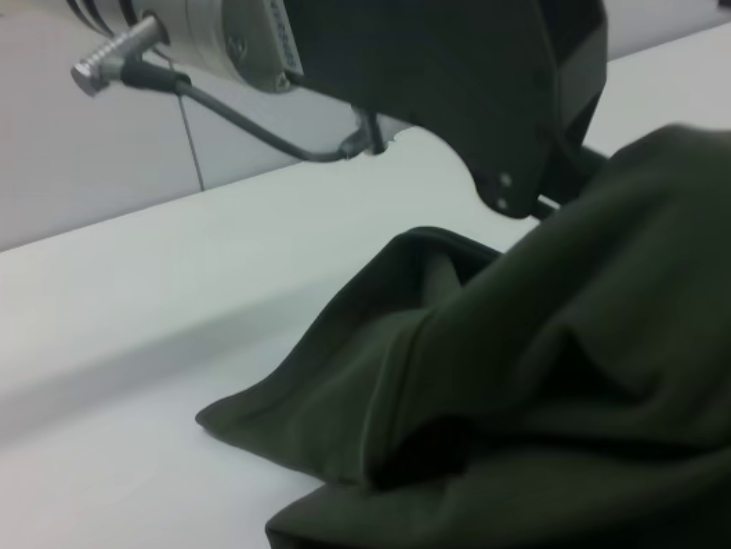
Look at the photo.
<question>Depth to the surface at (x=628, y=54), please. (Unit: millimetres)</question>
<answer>1083 mm.</answer>
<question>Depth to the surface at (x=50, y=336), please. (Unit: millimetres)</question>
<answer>562 mm.</answer>
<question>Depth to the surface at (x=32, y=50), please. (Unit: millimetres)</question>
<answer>727 mm.</answer>
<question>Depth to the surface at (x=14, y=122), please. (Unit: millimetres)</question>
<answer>735 mm.</answer>
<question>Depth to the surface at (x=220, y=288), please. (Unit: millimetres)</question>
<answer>592 mm.</answer>
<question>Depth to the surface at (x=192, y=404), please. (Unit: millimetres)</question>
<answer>446 mm.</answer>
